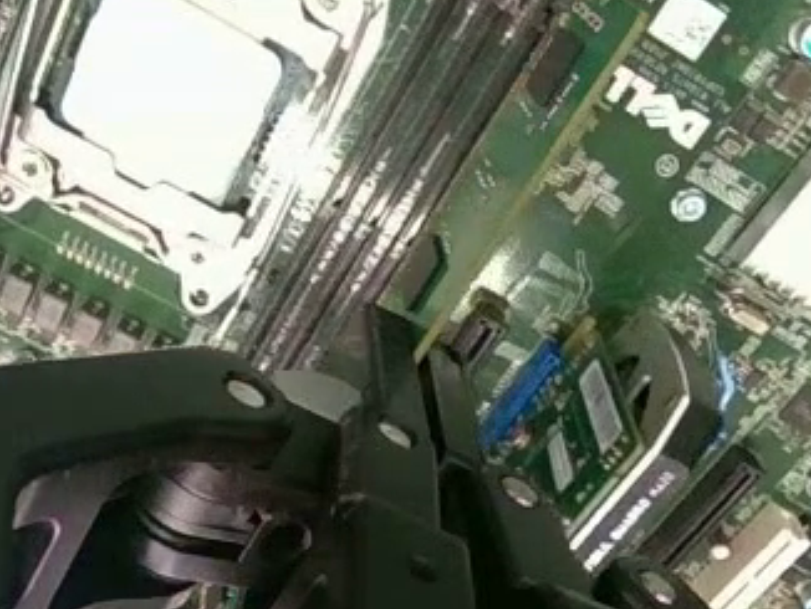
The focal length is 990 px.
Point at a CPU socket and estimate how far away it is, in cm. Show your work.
Pixel: (172, 80)
Endpoints: (19, 31), (335, 137)
Size in pixels = √((335 - 19)² + (137 - 31)²) = 333 px
Real size ≈ 7.7 cm
Distance = focal length × real size / size in pixels = 990 × 7.7 / 333 = 22.9 cm
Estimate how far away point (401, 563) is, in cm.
9.3
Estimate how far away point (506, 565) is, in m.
0.113
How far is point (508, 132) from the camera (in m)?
0.229
